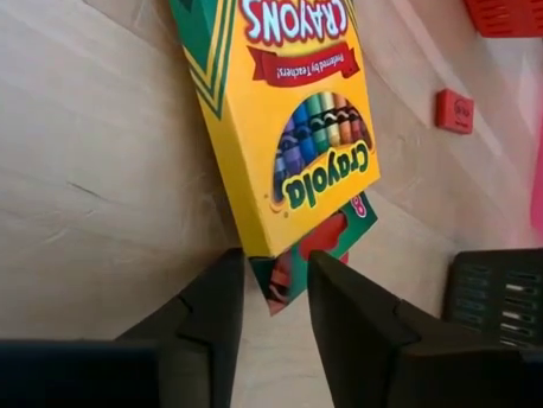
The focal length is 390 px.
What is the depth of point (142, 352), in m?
0.035
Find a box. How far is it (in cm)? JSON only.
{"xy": [267, 30], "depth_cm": 9.7}
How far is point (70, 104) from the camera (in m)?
0.082
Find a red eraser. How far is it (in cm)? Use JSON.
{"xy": [454, 118], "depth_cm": 21.8}
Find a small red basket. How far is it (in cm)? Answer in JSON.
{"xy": [517, 8], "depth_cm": 21.6}
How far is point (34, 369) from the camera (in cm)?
3.5
